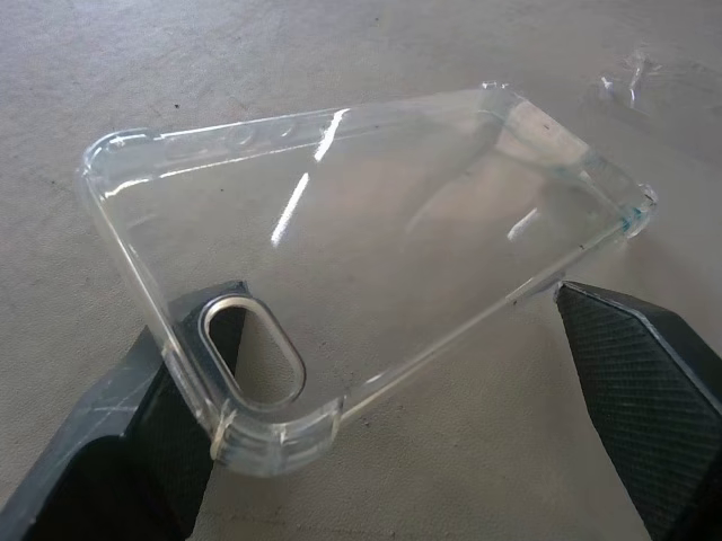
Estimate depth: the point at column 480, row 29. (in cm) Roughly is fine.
17
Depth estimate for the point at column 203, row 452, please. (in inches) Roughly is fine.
3
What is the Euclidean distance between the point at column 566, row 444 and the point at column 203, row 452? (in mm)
65
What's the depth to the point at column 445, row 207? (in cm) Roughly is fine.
12
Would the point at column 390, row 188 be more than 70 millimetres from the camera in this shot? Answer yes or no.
yes
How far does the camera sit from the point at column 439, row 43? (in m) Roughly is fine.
0.16
